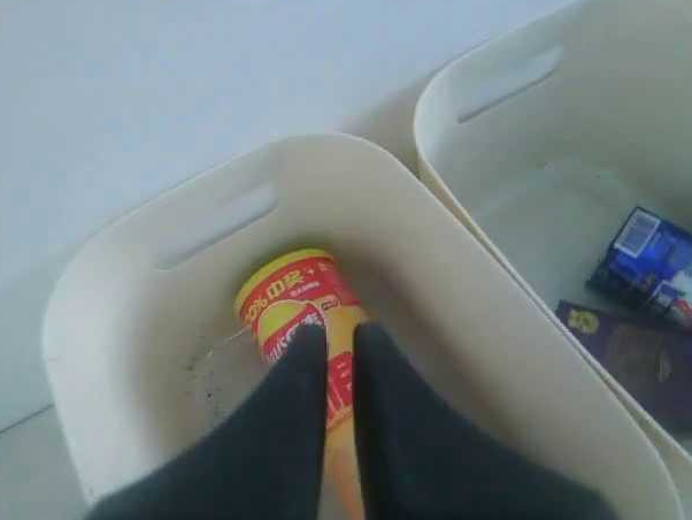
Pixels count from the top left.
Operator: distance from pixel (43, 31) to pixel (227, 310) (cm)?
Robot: ~20.1 centimeters
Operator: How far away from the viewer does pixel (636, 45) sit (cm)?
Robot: Maybe 31.3 centimeters.
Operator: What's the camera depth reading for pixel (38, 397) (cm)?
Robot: Around 35.5 centimeters.
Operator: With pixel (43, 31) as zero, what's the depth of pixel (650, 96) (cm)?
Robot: Around 15.6 centimeters deeper.
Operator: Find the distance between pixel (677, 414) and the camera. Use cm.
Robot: 30.6 centimeters.
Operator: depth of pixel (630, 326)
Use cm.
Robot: The camera is 33.1 centimeters from pixel (630, 326).
